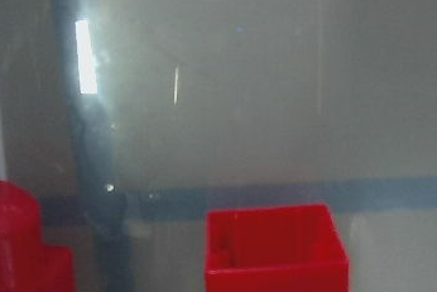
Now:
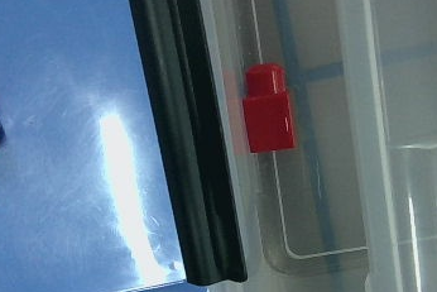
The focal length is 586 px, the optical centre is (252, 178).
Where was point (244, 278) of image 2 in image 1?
out of view
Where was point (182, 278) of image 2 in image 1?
out of view
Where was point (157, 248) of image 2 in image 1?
out of view
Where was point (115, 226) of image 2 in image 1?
out of view
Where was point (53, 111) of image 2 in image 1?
out of view
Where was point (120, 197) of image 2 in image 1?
out of view
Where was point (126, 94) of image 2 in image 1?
out of view
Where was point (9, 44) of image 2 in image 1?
out of view
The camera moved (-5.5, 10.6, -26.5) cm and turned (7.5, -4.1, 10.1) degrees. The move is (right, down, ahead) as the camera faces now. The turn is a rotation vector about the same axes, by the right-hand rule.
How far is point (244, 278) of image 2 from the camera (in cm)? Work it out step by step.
Match in image 1: out of view, so can't triangulate
Depth: about 25.6 cm
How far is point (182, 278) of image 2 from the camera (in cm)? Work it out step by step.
Match in image 1: out of view, so can't triangulate
Depth: about 45.1 cm
